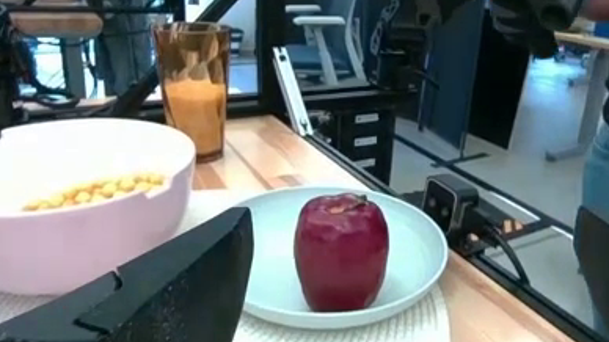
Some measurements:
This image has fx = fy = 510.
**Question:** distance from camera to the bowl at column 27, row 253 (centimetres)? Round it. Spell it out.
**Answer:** Thirty-one centimetres.

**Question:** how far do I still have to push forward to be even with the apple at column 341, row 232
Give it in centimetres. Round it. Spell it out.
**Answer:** Nineteen centimetres.

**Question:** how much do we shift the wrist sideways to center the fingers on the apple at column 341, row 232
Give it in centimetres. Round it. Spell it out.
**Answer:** Left three centimetres.

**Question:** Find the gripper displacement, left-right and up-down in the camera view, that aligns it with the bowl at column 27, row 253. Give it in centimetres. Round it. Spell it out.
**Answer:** Left twenty-two centimetres, then down eleven centimetres.

